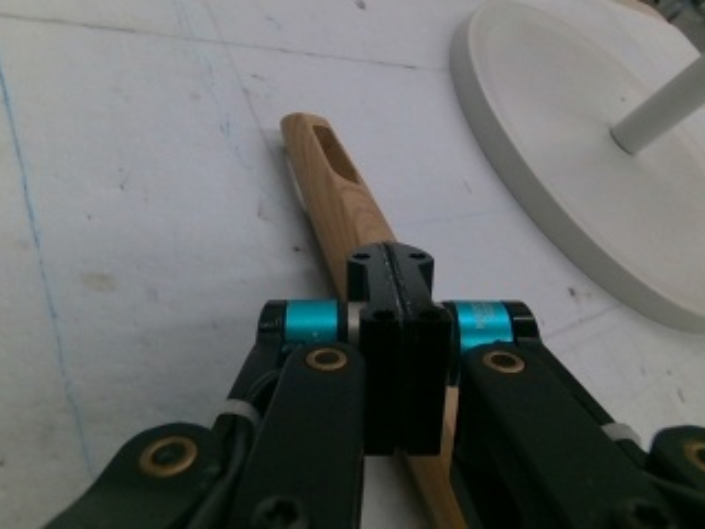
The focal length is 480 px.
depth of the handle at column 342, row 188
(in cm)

12.3 centimetres

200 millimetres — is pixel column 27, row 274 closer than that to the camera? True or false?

True

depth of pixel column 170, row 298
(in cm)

10.8 centimetres

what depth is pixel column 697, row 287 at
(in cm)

21.8 centimetres

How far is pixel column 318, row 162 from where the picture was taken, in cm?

13.0 centimetres

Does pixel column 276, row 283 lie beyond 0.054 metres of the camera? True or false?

True

